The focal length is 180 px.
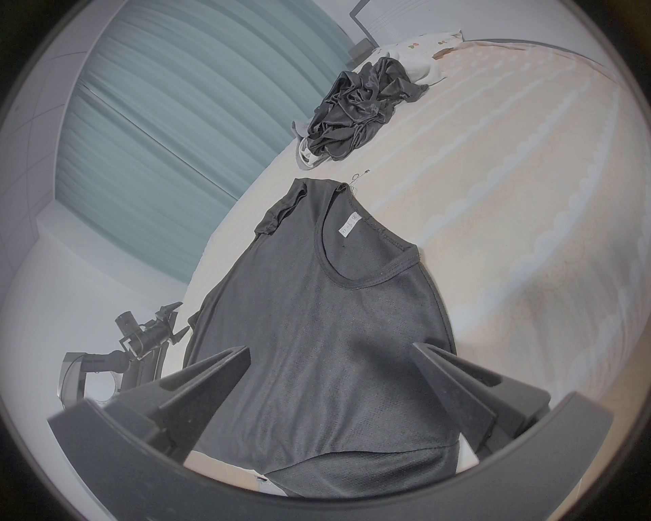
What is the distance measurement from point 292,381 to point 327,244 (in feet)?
0.534

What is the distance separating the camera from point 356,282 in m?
0.167

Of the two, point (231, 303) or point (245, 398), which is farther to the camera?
point (231, 303)

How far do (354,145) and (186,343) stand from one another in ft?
2.543

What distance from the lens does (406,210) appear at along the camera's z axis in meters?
0.169

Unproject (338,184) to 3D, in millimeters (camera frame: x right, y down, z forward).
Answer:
(22, -121, 267)

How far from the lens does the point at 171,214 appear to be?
147.7 cm

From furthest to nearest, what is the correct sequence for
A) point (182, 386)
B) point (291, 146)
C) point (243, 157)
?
point (243, 157) → point (291, 146) → point (182, 386)

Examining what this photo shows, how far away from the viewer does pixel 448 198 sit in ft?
0.461

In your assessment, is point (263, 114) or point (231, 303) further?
point (263, 114)

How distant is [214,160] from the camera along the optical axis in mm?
1261

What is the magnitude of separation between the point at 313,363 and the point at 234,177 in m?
1.739

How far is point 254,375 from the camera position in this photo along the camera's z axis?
0.192 metres

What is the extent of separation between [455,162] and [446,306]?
0.519 feet

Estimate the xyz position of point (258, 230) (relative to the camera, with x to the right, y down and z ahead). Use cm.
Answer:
(-15.2, -7.0, 38.5)

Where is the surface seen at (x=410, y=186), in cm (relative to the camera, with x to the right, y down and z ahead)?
(9.8, -8.5, 18.0)

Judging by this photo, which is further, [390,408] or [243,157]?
[243,157]

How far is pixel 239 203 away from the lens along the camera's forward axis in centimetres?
109.1

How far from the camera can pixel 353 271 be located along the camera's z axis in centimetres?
17.6

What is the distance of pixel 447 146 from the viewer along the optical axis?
0.167 m

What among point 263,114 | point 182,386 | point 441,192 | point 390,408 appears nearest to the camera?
point 182,386

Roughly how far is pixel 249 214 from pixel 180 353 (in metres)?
0.602

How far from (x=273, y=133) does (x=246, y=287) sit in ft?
4.784
